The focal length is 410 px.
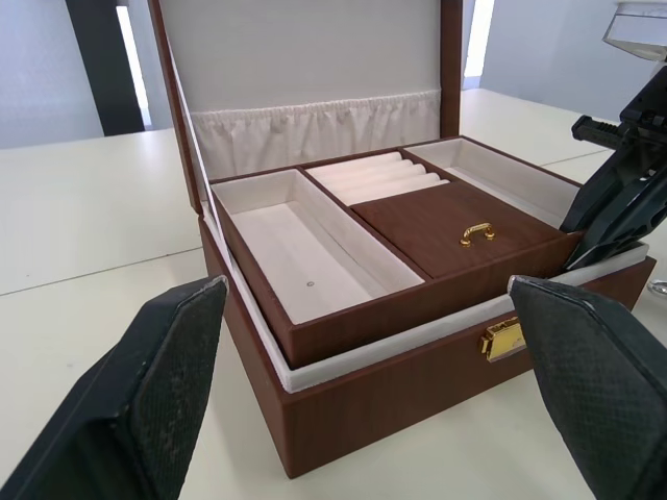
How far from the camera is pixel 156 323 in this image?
6.9 centimetres

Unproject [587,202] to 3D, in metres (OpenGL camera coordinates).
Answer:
(0.135, 0.024, -0.220)

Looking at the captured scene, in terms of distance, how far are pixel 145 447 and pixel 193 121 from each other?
25.7cm

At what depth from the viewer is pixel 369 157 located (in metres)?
0.32

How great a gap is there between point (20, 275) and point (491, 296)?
0.34m

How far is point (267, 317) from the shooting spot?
0.17 m

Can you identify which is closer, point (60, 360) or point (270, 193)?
point (60, 360)

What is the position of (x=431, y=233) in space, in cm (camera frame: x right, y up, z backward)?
(4.9, 0.7, -21.2)

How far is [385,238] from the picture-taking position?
21.2 centimetres

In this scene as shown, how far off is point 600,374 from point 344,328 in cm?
10.1

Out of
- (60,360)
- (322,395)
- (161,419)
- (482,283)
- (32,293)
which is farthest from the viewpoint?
(32,293)

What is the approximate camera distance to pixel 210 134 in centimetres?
28.5

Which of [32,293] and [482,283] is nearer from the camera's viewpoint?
[482,283]

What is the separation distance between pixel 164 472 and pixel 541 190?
0.947ft

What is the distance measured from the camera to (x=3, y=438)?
197 mm

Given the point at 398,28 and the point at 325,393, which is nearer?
the point at 325,393

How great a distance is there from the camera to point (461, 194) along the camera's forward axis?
0.844ft

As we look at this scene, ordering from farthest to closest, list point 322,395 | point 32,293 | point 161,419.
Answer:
point 32,293 → point 322,395 → point 161,419

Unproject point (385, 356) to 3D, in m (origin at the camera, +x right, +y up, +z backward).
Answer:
(0.020, -0.044, -0.169)

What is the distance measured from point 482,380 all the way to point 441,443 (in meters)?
0.04

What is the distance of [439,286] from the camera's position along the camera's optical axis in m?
0.17

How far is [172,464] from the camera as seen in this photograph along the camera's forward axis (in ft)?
0.22

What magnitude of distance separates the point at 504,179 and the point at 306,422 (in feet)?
0.78
